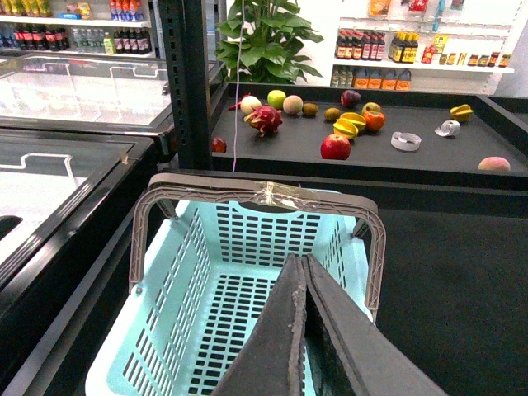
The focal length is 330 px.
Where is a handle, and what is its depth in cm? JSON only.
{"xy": [167, 187], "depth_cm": 36.7}
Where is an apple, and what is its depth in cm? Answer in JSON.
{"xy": [336, 148], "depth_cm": 107.7}
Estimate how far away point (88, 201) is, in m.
0.614
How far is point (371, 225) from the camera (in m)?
0.362
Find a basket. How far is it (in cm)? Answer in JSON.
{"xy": [211, 264], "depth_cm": 65.8}
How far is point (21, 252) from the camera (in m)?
0.493
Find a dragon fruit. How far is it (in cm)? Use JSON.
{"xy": [266, 120], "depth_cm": 121.3}
